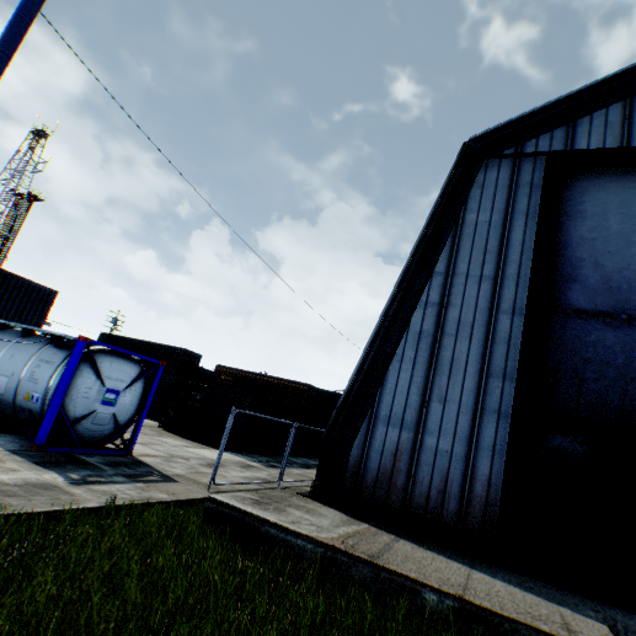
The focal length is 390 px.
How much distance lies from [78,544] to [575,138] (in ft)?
46.4

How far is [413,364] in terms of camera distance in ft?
34.3

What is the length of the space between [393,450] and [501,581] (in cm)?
361

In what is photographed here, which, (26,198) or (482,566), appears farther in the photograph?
(26,198)

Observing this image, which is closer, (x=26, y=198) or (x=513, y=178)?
(x=513, y=178)

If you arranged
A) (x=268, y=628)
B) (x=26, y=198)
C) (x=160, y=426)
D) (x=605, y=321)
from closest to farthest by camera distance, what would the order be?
(x=268, y=628) → (x=605, y=321) → (x=160, y=426) → (x=26, y=198)

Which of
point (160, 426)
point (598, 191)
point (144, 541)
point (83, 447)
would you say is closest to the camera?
point (144, 541)

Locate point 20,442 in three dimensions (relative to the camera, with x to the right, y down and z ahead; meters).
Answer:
(-7.70, 3.25, 10.49)

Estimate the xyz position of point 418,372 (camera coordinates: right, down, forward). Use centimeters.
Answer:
(272, 145, 1034)

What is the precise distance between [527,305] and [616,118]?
5.96 meters

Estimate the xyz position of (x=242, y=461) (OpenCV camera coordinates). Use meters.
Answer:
(-3.21, 6.31, 17.21)

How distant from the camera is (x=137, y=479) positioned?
9703 mm

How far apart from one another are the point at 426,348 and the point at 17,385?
11.3 m

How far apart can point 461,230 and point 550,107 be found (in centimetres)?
433

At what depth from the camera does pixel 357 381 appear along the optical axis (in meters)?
10.8

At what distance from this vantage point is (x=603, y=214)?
1026cm

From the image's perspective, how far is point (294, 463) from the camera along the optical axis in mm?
21840

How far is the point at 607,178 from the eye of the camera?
1054 cm

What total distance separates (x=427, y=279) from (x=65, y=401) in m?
10.4

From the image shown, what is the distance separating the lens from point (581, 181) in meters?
10.8

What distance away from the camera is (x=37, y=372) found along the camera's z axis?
438 inches

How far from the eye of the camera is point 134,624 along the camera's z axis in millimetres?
3550
